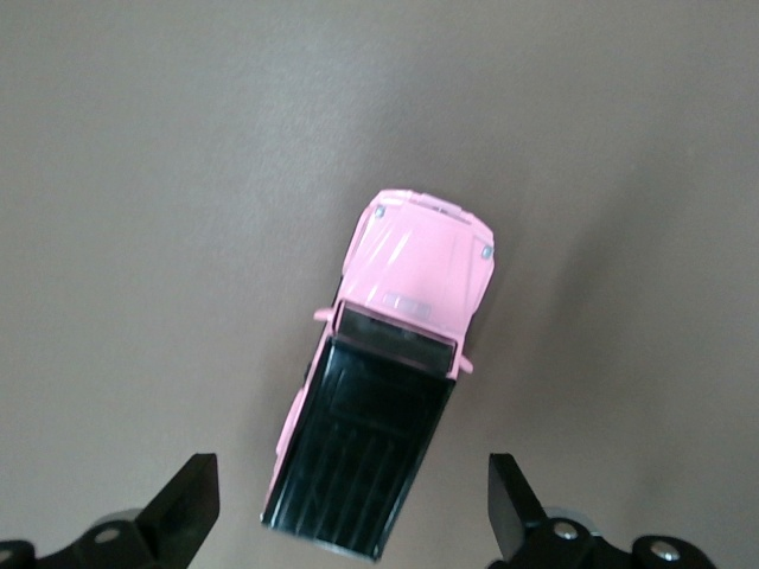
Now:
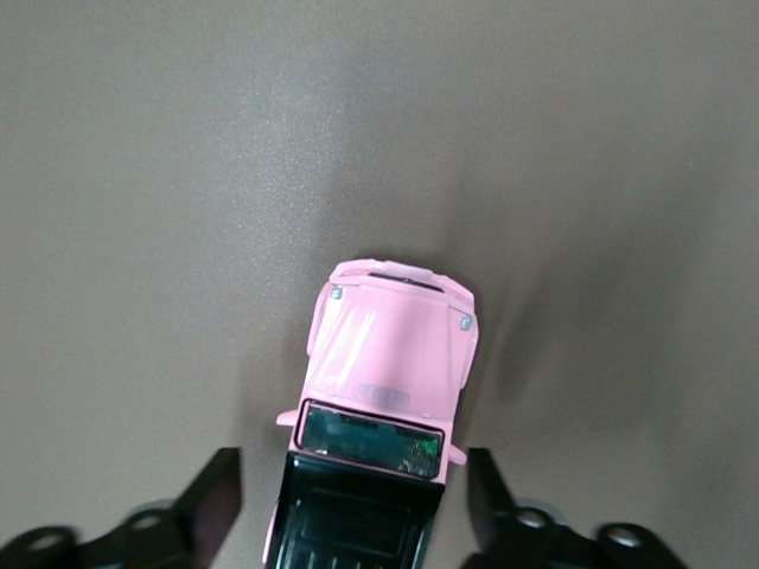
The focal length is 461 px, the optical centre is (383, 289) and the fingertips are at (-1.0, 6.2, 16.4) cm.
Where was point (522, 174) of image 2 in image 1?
[545, 139]
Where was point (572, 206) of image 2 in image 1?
[583, 173]
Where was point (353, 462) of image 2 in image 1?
[379, 352]
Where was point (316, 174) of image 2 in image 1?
[366, 114]
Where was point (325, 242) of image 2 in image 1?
[365, 177]
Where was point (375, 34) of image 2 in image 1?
out of view
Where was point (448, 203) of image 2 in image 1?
[479, 155]
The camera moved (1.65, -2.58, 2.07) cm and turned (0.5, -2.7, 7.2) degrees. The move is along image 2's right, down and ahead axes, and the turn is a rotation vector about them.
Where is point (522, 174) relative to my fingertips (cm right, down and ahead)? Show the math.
Same point in image 1: (545, 139)
Lens distortion: small
Without the rotation = (545, 139) rotated by (-0.5, 2.7, -7.2) degrees = (549, 120)
Disparity in y = 120 - 174 = -54 px
Pixels from centre = 120 - 289 = -169 px
Depth = (focal length * move down - pixels from centre * move ahead) / disparity = (461 * (-2.58) - (-169) * 2.07) / (-54) = (-1189.38 - (-349.83)) / (-54) = -839.55 / (-54) = 15.5 cm
Right of the camera = (x - centre x) * depth / focal length = (522 - 383) * 15.5 / 461 = 4.7 cm
Down from the camera = (y - centre y) * depth / focal length = (174 - 289) * 15.5 / 461 = -3.9 cm
From the fingertips = (right, down, depth) - fingertips = (4.7, -3.9, 15.5) - (-1.0, 6.2, 16.4) = (5.7, -10.1, -0.9) cm
Is that point where the fingertips would close? no
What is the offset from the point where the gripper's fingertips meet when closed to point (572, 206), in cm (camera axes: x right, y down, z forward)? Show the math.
Same point in image 1: (583, 173)
Lens distortion: small
Without the rotation = (583, 173) rotated by (-0.5, 2.7, -7.2) degrees = (592, 149)
Disparity in y = 149 - 206 = -57 px
Pixels from centre = 149 - 289 = -140 px
Depth = (focal length * move down - pixels from centre * move ahead) / disparity = (461 * (-2.58) - (-140) * 2.07) / (-57) = (-1189.38 - (-289.8)) / (-57) = -899.58 / (-57) = 15.8 cm
Right of the camera = (x - centre x) * depth / focal length = (572 - 383) * 15.8 / 461 = 6.5 cm
Down from the camera = (y - centre y) * depth / focal length = (206 - 289) * 15.8 / 461 = -2.8 cm
From the fingertips = (right, down, depth) - fingertips = (6.5, -2.8, 15.8) - (-1.0, 6.2, 16.4) = (7.5, -9.0, -0.6) cm
Is that point where the fingertips would close? no
